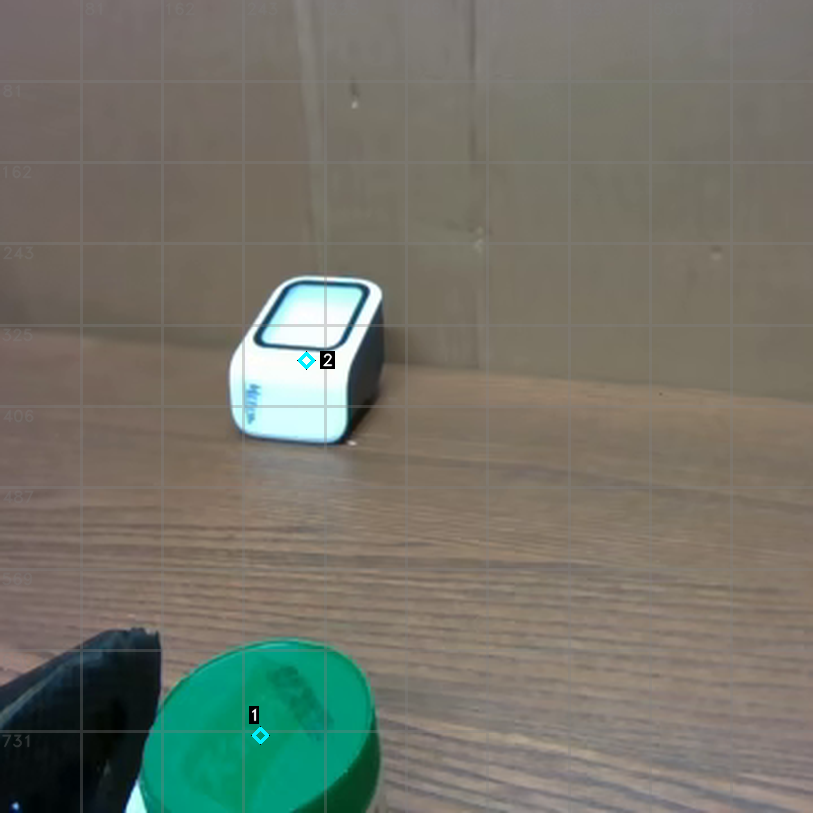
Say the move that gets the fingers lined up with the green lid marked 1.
left 3 inches and down 4 inches
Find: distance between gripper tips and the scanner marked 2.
18 inches
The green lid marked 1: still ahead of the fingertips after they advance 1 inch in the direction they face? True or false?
true
